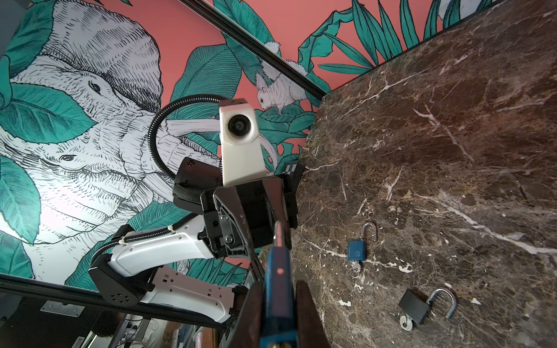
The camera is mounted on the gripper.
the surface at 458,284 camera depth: 9.8 inches
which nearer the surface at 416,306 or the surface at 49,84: the surface at 416,306
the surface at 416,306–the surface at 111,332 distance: 43.2 inches
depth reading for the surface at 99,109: 24.7 inches
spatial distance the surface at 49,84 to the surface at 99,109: 5.0 inches
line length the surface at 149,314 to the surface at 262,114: 32.2 inches
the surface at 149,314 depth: 27.4 inches
